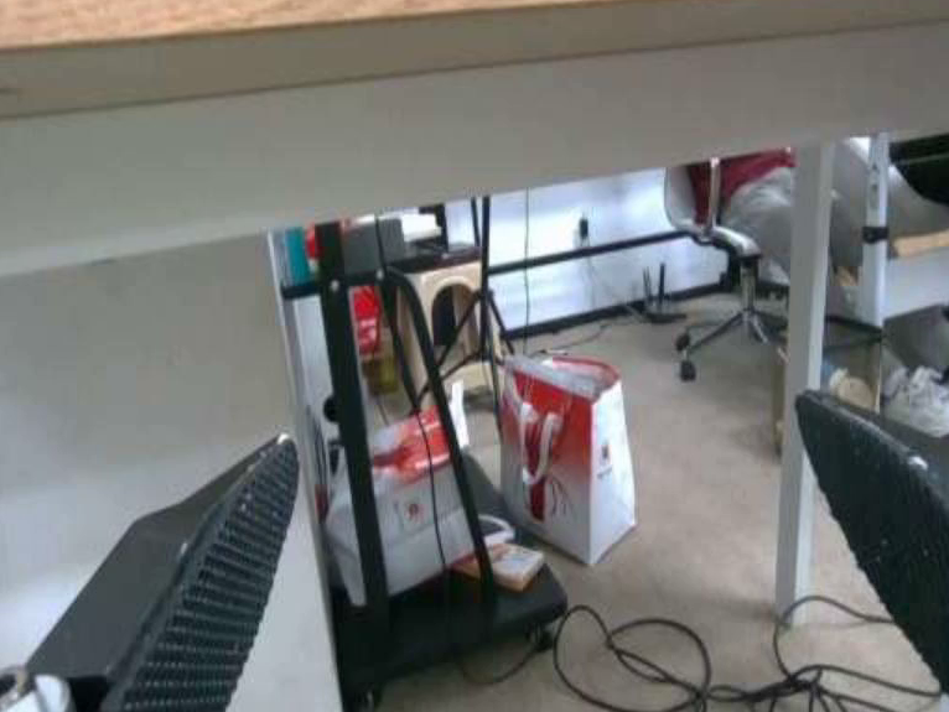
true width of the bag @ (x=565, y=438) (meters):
0.31
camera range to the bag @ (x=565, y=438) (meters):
1.30
